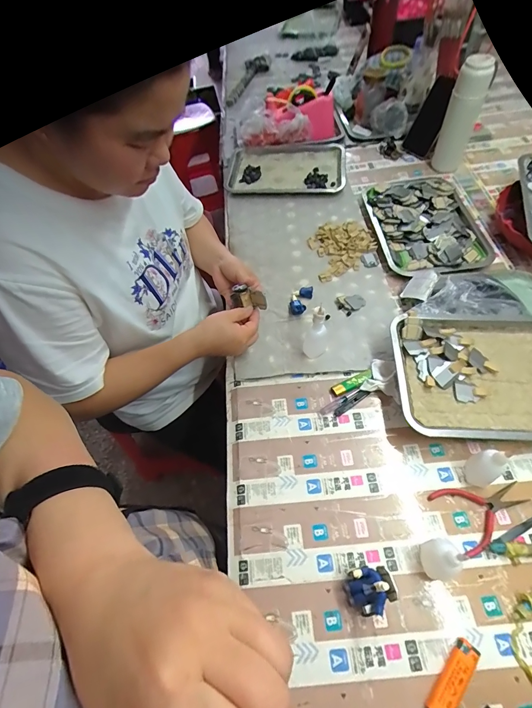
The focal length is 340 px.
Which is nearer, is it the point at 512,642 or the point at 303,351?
the point at 512,642

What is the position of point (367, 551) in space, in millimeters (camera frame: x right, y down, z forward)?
(132, 258, 440)

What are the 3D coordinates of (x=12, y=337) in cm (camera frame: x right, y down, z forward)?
(-31.9, -2.0, 43.3)

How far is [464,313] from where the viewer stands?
0.582 m

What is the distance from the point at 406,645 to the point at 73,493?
1.352 feet

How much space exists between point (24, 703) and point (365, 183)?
0.993 m

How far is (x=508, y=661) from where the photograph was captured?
372mm

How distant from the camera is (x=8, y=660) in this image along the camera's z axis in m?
0.150

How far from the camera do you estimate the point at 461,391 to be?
0.522 m

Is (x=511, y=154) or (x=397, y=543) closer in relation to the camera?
(x=397, y=543)

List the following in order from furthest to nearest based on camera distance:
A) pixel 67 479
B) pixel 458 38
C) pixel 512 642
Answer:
1. pixel 458 38
2. pixel 512 642
3. pixel 67 479

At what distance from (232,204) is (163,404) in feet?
1.717

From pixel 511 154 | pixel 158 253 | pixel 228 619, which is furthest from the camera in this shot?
pixel 511 154

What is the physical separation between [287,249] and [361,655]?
0.697 metres

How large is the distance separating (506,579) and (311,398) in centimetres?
33.7

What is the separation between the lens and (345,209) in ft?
2.745

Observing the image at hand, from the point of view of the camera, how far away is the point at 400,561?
43.1 cm

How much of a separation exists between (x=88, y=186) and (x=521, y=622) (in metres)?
0.745

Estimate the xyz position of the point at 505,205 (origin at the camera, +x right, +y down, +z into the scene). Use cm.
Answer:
(51.8, -32.2, 74.5)

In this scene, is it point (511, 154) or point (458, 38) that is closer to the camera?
point (458, 38)

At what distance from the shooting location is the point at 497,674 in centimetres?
36.8

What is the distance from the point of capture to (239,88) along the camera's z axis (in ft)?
4.130

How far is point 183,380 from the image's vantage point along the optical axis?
72.7cm
